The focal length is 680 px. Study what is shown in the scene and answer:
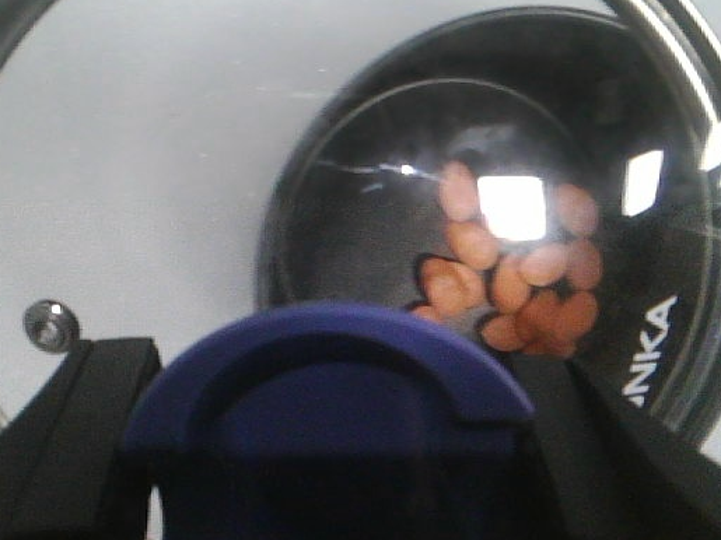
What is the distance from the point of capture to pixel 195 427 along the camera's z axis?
9.0cm

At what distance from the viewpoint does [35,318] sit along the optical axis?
28.6cm

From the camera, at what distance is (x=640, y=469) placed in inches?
3.28

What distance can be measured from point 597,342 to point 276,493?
249 millimetres

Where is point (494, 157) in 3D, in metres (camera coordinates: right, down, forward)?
(0.059, -0.050, 0.304)

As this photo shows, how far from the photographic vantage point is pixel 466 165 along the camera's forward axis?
0.992 feet

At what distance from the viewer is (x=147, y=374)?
0.100m

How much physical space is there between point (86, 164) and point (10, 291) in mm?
62

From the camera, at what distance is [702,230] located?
0.243m

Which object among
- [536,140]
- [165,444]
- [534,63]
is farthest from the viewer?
[536,140]

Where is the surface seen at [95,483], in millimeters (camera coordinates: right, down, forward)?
(-30, 24, 78)

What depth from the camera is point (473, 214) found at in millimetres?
305

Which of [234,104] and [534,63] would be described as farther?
[234,104]

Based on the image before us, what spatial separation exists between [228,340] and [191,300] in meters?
0.218

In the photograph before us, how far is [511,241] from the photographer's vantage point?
1.014 ft

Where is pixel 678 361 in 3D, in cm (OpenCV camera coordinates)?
(11.1, 3.2, 24.9)

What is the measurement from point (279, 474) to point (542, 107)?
0.809ft

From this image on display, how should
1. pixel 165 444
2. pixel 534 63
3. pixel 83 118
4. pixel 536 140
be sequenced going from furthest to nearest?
pixel 536 140 → pixel 83 118 → pixel 534 63 → pixel 165 444

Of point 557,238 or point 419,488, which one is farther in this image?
point 557,238

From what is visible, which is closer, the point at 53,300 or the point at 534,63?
the point at 534,63

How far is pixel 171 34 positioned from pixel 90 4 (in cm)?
3.4

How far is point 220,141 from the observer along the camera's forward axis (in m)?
0.290

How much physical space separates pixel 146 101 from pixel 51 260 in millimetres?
78
